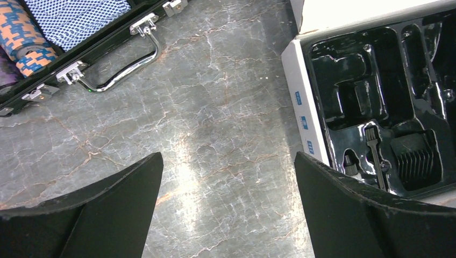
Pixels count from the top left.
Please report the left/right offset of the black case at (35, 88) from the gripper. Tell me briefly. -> Close to 20.7 cm to the left.
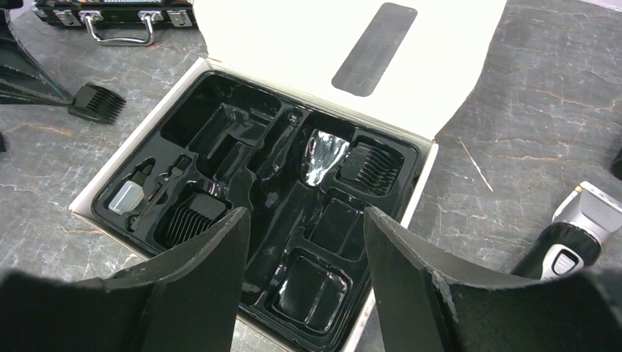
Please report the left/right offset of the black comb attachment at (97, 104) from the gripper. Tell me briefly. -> Close to 26.7 cm to the left.
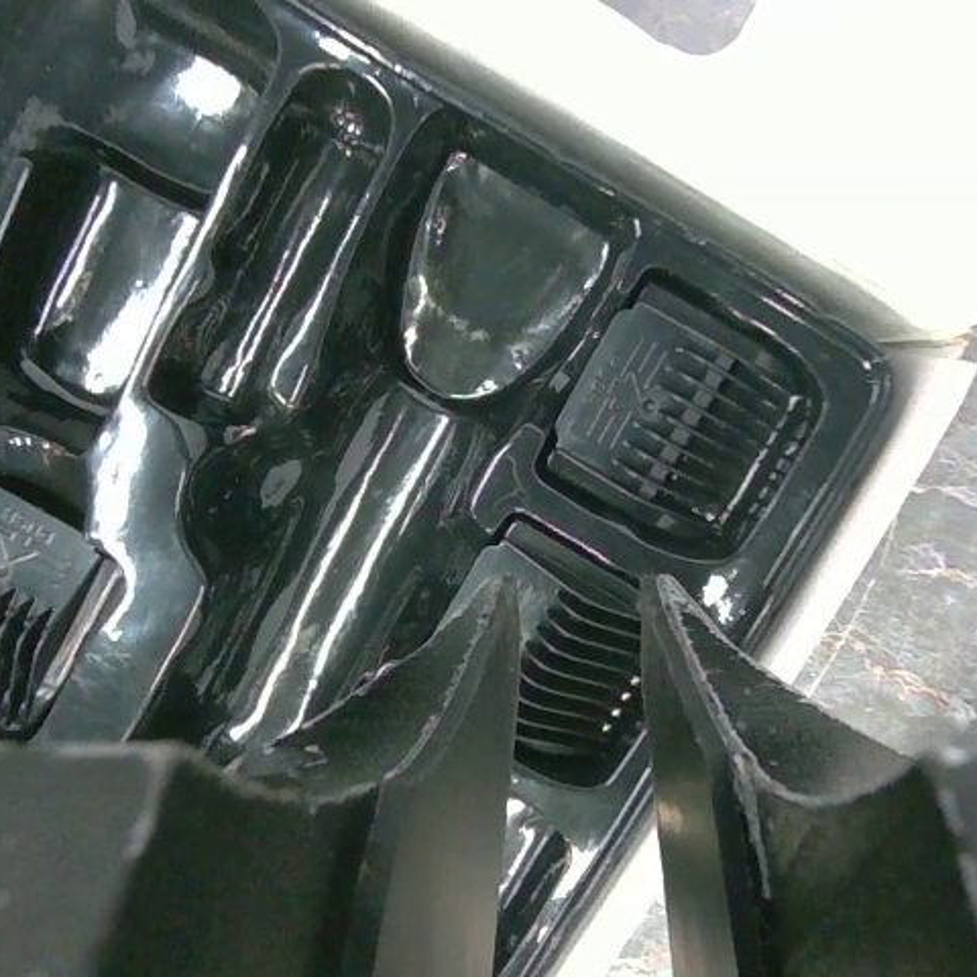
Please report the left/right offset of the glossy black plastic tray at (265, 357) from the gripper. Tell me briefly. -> Close to 6.9 cm to the left.
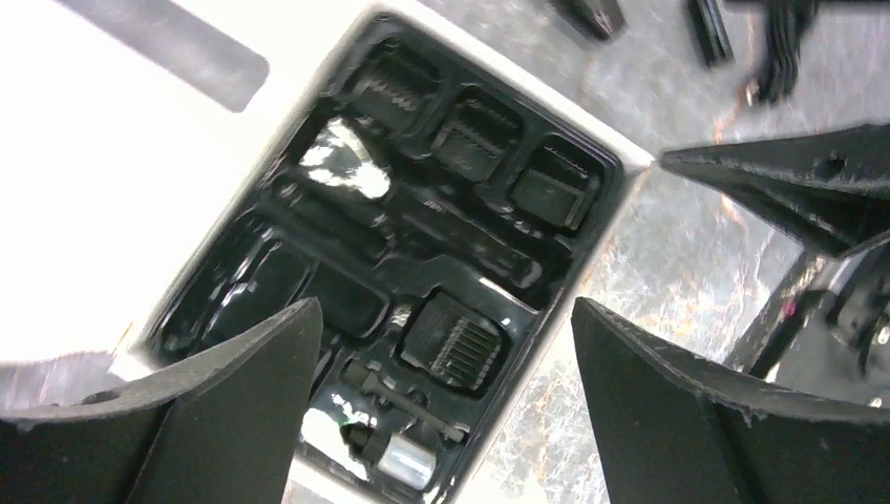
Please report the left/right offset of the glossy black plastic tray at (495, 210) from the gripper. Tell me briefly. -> Close to 3.0 cm to the right.
